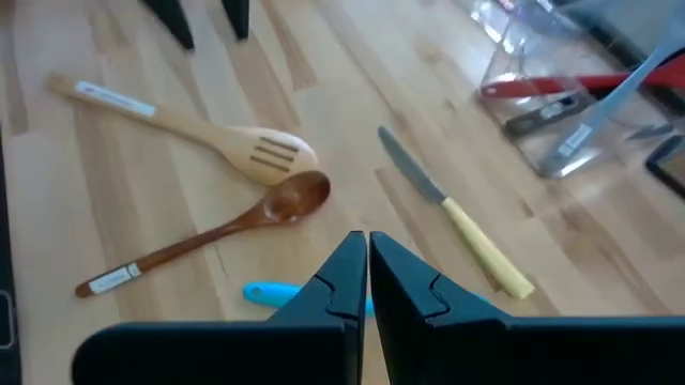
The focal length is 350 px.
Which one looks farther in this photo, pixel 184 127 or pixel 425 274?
pixel 184 127

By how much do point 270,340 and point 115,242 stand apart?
32.5 centimetres

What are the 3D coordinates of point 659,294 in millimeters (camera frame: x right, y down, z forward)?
(299, 98, 324)

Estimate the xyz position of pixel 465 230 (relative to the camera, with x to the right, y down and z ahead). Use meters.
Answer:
(0.118, 0.039, 0.333)

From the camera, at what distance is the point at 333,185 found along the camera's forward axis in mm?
344

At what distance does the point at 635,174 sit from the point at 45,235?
0.59m

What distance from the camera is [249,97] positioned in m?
0.38

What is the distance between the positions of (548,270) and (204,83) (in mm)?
403

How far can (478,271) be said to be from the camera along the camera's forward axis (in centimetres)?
31.8

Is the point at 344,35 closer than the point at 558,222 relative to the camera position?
No

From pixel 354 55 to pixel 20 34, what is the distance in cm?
38.4

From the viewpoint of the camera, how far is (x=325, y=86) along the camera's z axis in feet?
1.32

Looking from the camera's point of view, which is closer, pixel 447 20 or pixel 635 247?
pixel 635 247

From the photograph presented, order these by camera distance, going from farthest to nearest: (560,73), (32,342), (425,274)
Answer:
(560,73), (32,342), (425,274)

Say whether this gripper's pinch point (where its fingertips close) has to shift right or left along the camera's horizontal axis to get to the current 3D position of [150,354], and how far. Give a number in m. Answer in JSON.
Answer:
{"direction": "left", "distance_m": 0.029}

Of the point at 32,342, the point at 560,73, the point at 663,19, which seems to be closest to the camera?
the point at 32,342

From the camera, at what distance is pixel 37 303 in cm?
27.0

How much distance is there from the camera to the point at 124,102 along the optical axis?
0.36m

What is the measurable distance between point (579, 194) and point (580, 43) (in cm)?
25.7

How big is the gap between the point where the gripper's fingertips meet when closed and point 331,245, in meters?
0.21

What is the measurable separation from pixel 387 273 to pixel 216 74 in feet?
1.25

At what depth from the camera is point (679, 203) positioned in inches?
14.76

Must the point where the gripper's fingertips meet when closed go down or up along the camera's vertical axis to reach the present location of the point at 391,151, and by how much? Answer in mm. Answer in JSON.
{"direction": "up", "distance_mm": 60}

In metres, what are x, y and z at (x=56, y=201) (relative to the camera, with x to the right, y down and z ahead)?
(-0.255, 0.010, 0.309)

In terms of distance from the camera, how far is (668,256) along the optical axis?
13.53 inches

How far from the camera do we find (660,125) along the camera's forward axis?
0.43m

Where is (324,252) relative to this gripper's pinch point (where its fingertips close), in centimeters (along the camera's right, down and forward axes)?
(-2.5, 3.8, 20.3)
